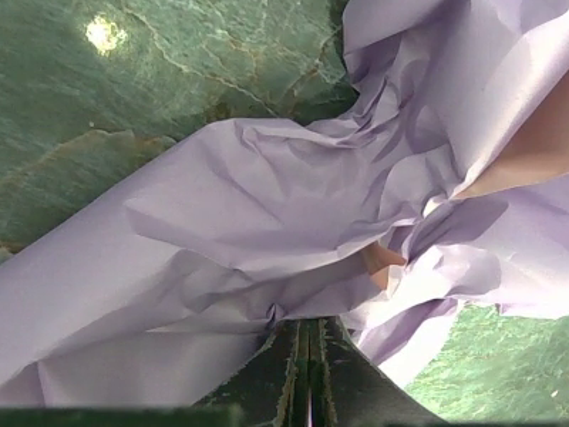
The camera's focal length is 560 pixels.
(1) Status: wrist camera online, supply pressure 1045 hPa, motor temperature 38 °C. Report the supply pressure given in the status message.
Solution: The supply pressure is 1045 hPa.
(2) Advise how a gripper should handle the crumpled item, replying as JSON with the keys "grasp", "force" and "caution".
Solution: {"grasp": "pinch a bunched, raised fold", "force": "light", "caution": "lift slowly, as the thin material may tear"}
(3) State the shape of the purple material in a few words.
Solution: Irregular, crumpled and twisted
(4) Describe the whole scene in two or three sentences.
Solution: A large, crumpled sheet of pale purple material that looks like paper stretches across a green, stone-like surface with lighter veins. It is bunched and twisted towards the right, where small patches of a tan or pinkish colour show among the folds. A dark gripper reaches in from the bottom edge, and a bright spot of light reflects off the surface at the upper left.
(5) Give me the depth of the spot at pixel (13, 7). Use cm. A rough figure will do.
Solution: About 10cm
